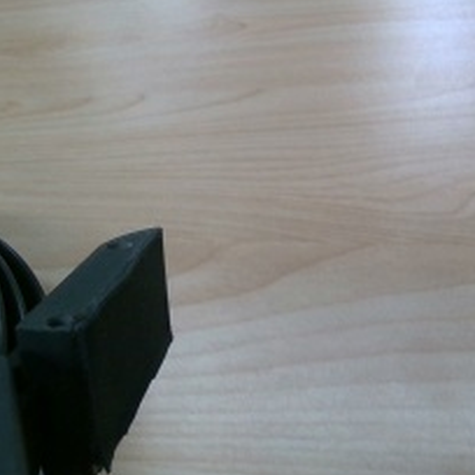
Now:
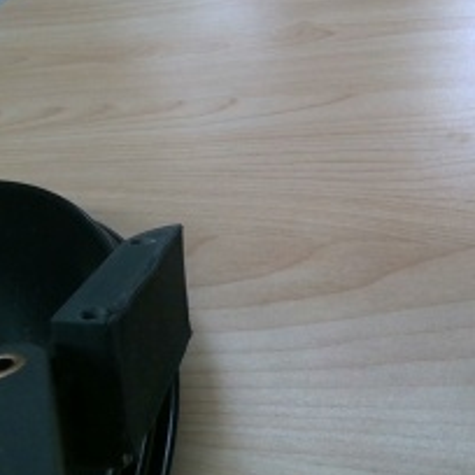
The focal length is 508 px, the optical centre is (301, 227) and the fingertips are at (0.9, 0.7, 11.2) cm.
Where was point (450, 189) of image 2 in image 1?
[351, 187]
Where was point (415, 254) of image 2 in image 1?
[312, 254]
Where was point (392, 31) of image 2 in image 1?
[305, 24]
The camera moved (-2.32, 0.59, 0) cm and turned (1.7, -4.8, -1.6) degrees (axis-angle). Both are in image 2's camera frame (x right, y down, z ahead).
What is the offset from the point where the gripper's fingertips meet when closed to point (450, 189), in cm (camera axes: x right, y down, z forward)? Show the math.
Match in image 1: (351, 187)
Lens distortion: small
Corrected for the turn = (351, 187) rotated by (-1.7, 4.8, 1.6) degrees = (395, 204)
Parallax in x = 395 − 450 = -55 px
Pixels from centre = 395 − 301 = 94 px
Depth = (focal length × move right − pixels from centre × move ahead) / parallax = (508 × (-2.32) − 94 × 0) / (-55) = (-1178.56 − 0) / (-55) = -1178.56 / (-55) = 21.4 cm
Right of the camera = (x − centre x) × depth / focal length = (450 − 301) × 21.4 / 508 = 6.3 cm
Down from the camera = (y − centre y) × depth / focal length = (189 − 227) × 21.4 / 508 = -1.6 cm
Offset = (right, down, depth) − fingertips = (6.3, -1.6, 21.4) − (0.9, 0.7, 11.2) = (5.4, -2.3, 10.2) cm
Between the fingers? no
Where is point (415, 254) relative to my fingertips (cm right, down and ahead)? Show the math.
Match in image 1: (312, 254)
Lens distortion: small
Corrected for the turn = (312, 254) rotated by (-1.7, 4.8, 1.6) degrees = (354, 270)
Parallax in x = 354 − 415 = -61 px
Pixels from centre = 354 − 301 = 53 px
Depth = (focal length × move right − pixels from centre × move ahead) / parallax = (508 × (-2.32) − 53 × 0) / (-61) = (-1178.56 − 0) / (-61) = -1178.56 / (-61) = 19.3 cm
Right of the camera = (x − centre x) × depth / focal length = (415 − 301) × 19.3 / 508 = 4.3 cm
Down from the camera = (y − centre y) × depth / focal length = (254 − 227) × 19.3 / 508 = 1.0 cm
Offset = (right, down, depth) − fingertips = (4.3, 1.0, 19.3) − (0.9, 0.7, 11.2) = (3.4, 0.3, 8.1) cm
Between the fingers? no
